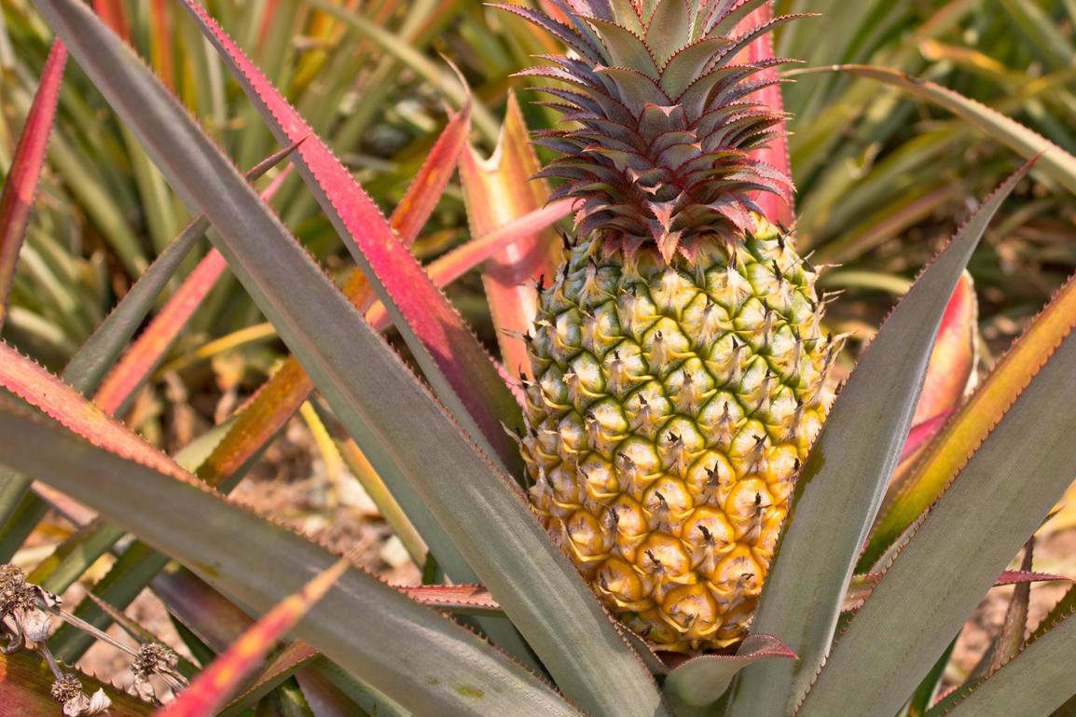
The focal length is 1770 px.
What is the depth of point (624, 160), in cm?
68.8
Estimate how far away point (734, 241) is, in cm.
69.7
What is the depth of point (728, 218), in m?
0.686
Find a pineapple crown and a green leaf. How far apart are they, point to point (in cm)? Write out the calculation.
Pineapple crown: at (655, 93), depth: about 68.5 cm
Green leaf: at (720, 670), depth: about 67.0 cm
Gap in the image plane: about 22.1 cm
Depth gap = 68.5 - 67.0 = 1.5 cm
Distance = sqrt(gap in the image plane^2 + depth gap^2) = sqrt(22.1^2 + 1.5^2) = 22.2 cm
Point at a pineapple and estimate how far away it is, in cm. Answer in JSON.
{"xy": [667, 297], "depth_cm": 68.8}
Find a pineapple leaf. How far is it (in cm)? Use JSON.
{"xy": [379, 255], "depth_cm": 72.4}
